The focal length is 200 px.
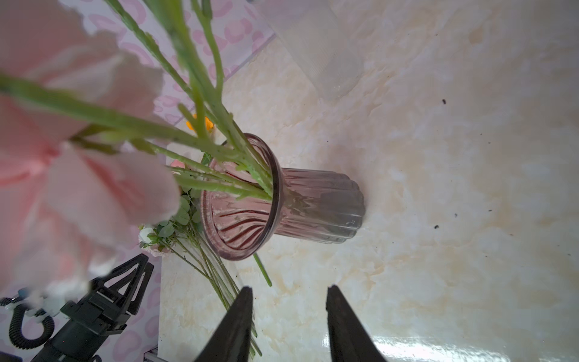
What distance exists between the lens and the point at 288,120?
426 mm

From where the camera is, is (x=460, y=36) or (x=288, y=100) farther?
(x=288, y=100)

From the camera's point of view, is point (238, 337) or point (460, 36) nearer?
point (238, 337)

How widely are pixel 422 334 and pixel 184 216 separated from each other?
546mm

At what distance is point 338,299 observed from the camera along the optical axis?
0.264ft

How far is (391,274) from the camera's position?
27.4cm

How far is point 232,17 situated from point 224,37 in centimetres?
5.2

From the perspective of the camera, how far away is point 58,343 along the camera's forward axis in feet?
0.872

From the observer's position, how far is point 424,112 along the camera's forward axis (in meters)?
0.279

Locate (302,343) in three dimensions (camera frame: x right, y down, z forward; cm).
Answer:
(2.4, 25.0, 33.6)

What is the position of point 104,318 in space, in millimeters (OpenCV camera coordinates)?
(-258, 179, 284)

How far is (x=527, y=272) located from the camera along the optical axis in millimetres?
204

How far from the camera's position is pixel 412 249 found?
265 mm

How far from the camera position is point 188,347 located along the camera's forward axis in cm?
51.5

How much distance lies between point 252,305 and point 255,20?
574 mm

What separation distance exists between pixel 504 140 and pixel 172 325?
79.1cm

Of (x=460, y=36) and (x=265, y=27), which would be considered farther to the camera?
(x=265, y=27)
